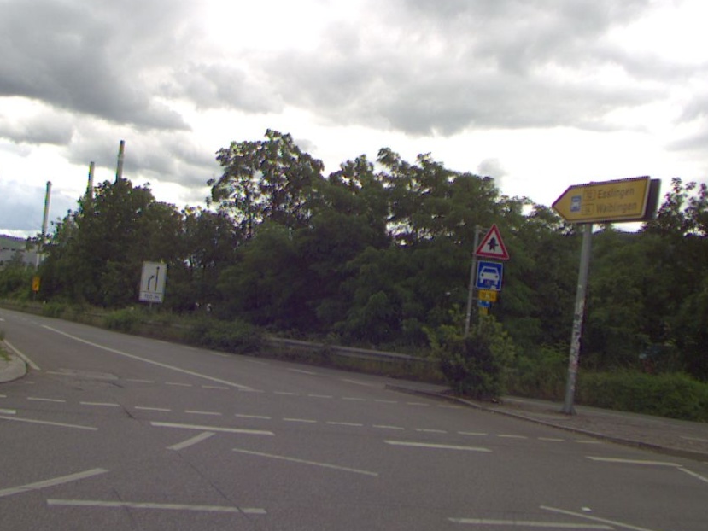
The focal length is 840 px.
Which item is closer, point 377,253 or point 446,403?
point 446,403

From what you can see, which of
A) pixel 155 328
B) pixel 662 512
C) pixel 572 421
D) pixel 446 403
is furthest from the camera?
pixel 155 328

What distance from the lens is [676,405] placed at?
23.9 meters

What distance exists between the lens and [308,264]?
1380 inches

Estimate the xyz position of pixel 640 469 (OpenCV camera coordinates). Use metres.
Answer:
(3.64, 2.52, 11.09)

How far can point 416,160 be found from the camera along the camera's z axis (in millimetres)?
36848

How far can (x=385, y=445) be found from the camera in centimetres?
1016

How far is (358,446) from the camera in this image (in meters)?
9.85

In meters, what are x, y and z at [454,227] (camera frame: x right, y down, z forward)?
(3.48, -1.27, 30.04)

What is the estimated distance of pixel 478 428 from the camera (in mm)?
13568

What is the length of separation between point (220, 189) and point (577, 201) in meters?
32.1

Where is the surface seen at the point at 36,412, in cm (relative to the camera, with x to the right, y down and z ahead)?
(-357, 159, 911)

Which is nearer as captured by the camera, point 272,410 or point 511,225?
point 272,410

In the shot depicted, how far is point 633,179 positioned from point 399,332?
14506mm

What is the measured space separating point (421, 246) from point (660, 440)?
20468 millimetres

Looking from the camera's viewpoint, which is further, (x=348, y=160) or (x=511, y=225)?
(x=348, y=160)

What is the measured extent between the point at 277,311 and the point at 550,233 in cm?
1172

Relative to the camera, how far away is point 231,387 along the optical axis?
1567 cm

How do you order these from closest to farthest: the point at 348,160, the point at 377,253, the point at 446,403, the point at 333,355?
the point at 446,403 < the point at 333,355 < the point at 377,253 < the point at 348,160

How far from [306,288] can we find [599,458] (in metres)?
24.7

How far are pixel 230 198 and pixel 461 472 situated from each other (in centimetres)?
3954

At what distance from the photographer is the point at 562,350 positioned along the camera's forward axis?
97.1ft

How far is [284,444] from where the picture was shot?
929 cm
